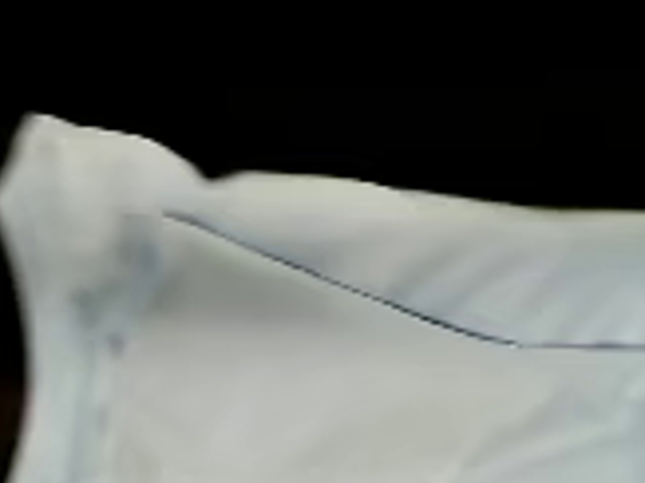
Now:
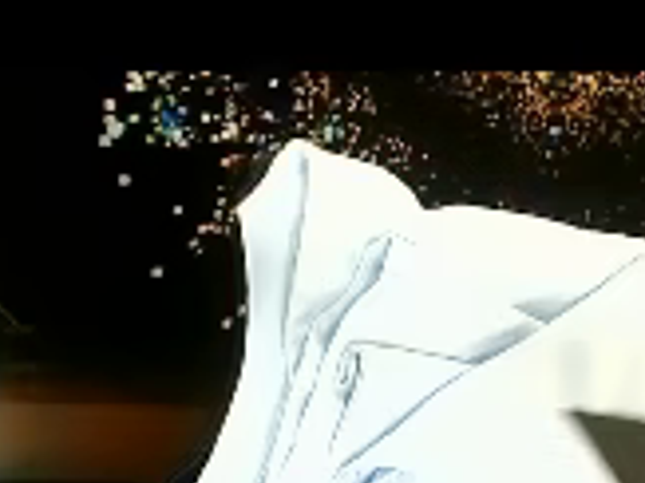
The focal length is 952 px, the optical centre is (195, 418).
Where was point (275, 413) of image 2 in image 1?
[75, 430]
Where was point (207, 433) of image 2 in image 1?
out of view
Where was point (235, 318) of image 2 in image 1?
[11, 327]
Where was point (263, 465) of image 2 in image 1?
out of view
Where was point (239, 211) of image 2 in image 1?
out of view
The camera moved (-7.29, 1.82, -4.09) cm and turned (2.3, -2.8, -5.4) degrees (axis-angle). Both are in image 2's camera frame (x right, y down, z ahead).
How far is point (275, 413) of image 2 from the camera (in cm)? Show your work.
Same point in image 1: (75, 430)
Lens distortion: small
Corrected for the turn = (75, 430) rotated by (-2.3, 2.8, 5.4) degrees = (119, 459)
Parallax in x = 119 - 275 = -156 px
Pixels from centre = 119 - 195 = -76 px
Depth = (focal length × move right - pixels from centre × move ahead) / parallax = (952 × (-7.29) - (-76) × (-4.09)) / (-156) = (-6940.08 - 310.84) / (-156) = -7250.92 / (-156) = 46.5 cm
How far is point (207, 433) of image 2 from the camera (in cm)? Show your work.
Same point in image 1: out of view, so can't triangulate
Depth by eye ≈ 45.3 cm
